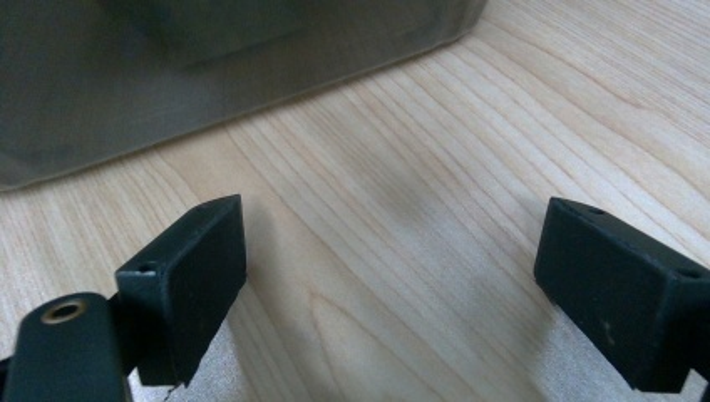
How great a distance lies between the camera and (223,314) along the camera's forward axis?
77 mm

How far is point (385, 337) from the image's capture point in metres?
0.093

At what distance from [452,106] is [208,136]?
0.279 feet

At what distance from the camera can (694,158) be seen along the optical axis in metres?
0.118

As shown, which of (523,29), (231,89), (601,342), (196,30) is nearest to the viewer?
(601,342)

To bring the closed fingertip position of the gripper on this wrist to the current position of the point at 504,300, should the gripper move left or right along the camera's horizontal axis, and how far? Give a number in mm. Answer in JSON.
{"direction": "right", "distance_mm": 32}

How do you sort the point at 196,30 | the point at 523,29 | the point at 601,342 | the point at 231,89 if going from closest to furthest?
the point at 601,342
the point at 196,30
the point at 231,89
the point at 523,29

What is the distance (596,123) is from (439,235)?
0.072 metres

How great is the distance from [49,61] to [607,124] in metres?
0.163

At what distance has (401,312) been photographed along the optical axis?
0.315 ft

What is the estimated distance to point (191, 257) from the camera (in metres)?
0.066

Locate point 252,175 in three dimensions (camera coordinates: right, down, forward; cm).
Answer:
(-3.2, -0.9, 11.6)

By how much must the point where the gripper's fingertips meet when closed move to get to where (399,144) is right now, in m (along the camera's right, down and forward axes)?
(0.006, -0.027, 0.008)

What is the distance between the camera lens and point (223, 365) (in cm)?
9.0

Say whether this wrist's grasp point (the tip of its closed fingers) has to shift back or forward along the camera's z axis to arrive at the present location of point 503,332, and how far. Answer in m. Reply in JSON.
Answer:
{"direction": "back", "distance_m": 0.019}

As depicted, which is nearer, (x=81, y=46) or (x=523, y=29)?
(x=81, y=46)

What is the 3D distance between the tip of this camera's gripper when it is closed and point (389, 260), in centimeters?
1.3

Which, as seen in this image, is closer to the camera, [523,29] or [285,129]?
[285,129]

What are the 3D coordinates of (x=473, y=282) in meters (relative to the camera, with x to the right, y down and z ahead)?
(0.033, 0.022, 0.100)

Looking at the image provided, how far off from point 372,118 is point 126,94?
0.074m

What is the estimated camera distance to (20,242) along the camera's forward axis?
106 millimetres

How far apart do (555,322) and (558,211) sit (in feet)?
0.107

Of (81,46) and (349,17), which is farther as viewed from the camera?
(349,17)

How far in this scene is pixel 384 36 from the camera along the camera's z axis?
0.403ft

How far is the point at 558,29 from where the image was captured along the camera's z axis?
14.7cm

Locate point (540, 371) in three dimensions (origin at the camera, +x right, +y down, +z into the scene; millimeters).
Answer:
(46, 42, 89)

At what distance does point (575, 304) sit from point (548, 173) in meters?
0.051
